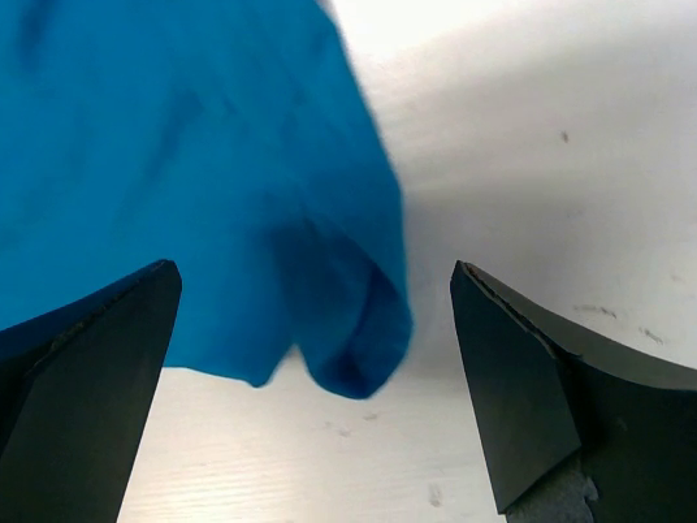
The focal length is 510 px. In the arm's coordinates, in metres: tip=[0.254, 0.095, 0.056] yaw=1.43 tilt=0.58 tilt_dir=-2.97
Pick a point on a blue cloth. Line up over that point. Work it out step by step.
Blue cloth: at (141, 96)
Spot straight below the gripper: (339, 230)
Offset right in the image ≈ -0.072 m
Offset up in the image ≈ 0.046 m
Image right, in the arm's axes = (cos(yaw), sin(yaw)) = (cos(1.43), sin(1.43)) = (0.140, 0.990)
Image up, in the arm's axes = (-sin(yaw), cos(yaw)) = (-0.990, 0.140)
Move = offset right · image right + offset up · image up = -0.072 · (0.140, 0.990) + 0.046 · (-0.990, 0.140) = (-0.056, -0.065) m
New position = tip + move = (0.254, 0.095) + (-0.056, -0.065) = (0.198, 0.030) m
Length of the move = √((-0.056)² + (-0.065)²) = 0.086 m
Lined up before moving (within 0.02 m)? 0.086 ≥ 0.02, so no
